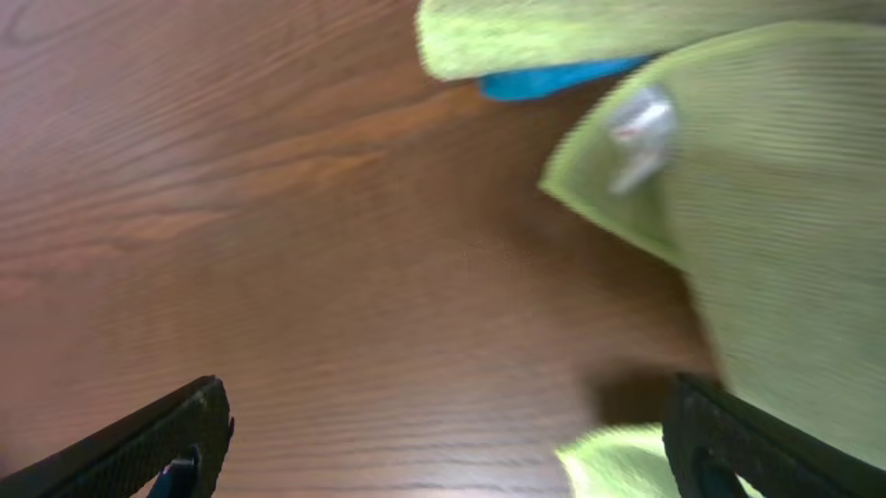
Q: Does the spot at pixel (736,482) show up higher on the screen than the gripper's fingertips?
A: no
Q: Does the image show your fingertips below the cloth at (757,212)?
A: yes
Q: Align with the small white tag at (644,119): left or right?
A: right
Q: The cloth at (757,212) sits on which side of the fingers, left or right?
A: right
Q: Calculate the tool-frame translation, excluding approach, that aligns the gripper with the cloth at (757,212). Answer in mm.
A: 94 millimeters to the right; 26 millimeters up
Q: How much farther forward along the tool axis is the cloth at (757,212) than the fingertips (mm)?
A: 53 millimeters
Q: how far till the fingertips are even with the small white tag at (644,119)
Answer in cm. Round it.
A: 8 centimeters
